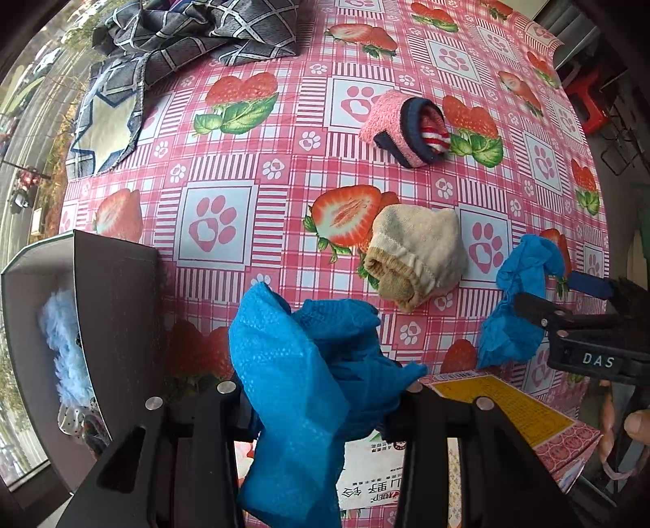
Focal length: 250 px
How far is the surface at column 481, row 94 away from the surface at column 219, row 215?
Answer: About 327mm
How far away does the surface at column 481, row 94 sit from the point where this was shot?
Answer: About 191mm
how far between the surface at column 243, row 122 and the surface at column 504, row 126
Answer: About 289mm
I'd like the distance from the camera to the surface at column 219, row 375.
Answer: About 191mm
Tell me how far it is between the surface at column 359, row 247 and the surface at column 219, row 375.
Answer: About 159mm
